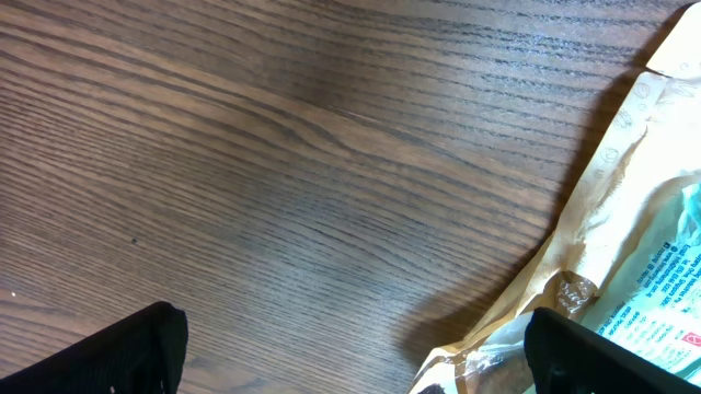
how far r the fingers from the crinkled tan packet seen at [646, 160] 132 mm
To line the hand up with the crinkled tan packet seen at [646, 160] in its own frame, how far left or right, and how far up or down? 116 mm right and 25 mm up
